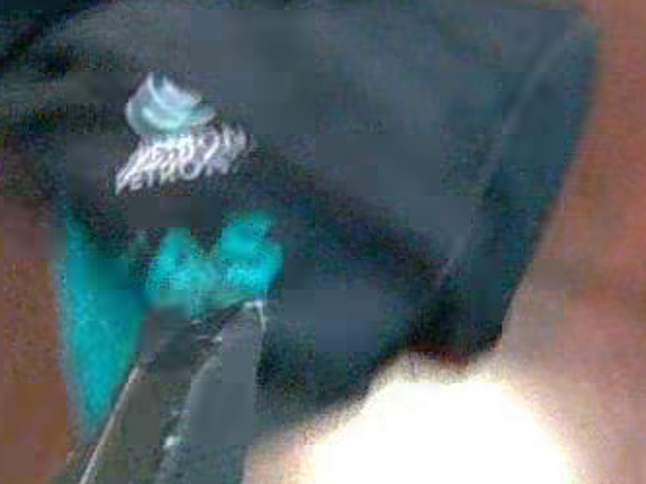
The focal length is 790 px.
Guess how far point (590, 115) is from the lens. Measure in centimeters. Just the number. 24.6
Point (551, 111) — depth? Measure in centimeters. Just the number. 23.6
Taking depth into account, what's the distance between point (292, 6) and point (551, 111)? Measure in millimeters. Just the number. 87
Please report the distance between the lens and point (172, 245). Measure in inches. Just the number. 8.1
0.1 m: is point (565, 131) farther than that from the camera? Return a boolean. True
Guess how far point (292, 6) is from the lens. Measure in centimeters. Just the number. 24.6
